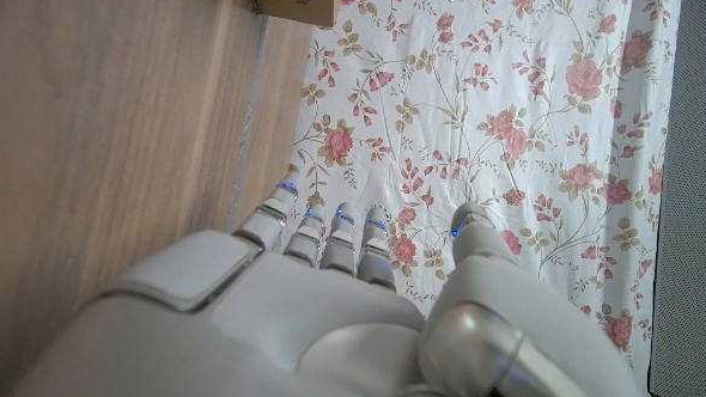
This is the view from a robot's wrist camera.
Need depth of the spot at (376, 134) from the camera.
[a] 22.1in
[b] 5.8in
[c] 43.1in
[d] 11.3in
[a]
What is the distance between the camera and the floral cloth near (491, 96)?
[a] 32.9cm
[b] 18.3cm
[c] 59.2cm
[c]
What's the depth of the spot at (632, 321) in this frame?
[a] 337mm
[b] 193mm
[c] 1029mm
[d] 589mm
[d]
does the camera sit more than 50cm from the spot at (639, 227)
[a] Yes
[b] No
[a]
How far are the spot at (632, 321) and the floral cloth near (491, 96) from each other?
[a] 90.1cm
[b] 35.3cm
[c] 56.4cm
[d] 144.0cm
[c]
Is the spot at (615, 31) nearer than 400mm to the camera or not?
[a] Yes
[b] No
[b]
